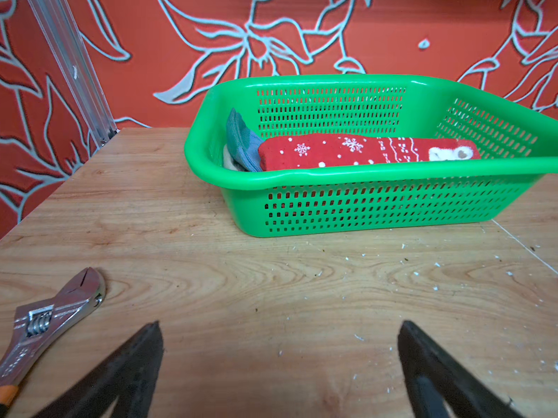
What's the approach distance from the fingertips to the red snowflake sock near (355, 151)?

17.4 cm

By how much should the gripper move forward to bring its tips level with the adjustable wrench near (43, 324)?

5.4 cm

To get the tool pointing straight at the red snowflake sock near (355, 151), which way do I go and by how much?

right 8.0 cm / up 1.9 cm

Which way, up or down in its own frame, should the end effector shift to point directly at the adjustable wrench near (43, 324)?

down

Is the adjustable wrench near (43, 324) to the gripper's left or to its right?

left

